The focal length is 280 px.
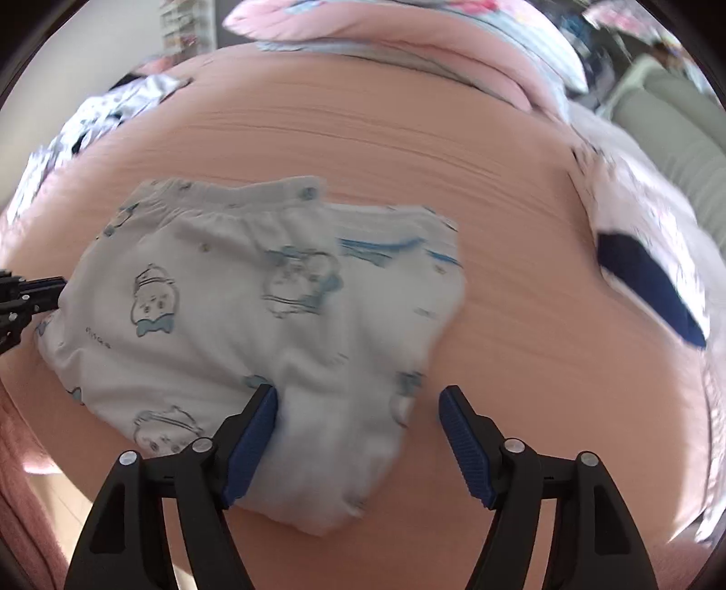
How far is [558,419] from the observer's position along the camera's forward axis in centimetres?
12.8

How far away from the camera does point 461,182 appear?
0.727ft

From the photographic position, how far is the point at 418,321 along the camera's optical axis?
0.130 m

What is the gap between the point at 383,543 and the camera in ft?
0.316

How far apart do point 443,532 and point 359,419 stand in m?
0.072

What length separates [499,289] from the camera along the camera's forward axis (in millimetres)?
167

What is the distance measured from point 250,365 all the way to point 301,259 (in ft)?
0.192

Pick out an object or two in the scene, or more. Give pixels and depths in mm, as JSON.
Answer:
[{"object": "small white garment", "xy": [253, 326], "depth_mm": 121}, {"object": "pink bed sheet", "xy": [499, 235], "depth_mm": 193}]

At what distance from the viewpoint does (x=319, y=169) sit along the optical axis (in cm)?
21.0

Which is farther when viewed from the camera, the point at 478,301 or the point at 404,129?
the point at 404,129

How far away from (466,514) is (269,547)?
0.094m

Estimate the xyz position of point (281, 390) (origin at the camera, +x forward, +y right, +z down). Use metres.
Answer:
(0.108, -0.033, 0.030)

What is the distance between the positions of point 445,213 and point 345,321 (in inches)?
5.09

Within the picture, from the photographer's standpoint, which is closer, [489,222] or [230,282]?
[230,282]

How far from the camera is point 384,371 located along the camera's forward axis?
119 mm

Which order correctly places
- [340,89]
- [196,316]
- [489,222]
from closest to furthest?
[196,316]
[489,222]
[340,89]

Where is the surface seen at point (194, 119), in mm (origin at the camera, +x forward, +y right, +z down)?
(273, -241, -283)

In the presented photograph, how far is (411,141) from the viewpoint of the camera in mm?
250
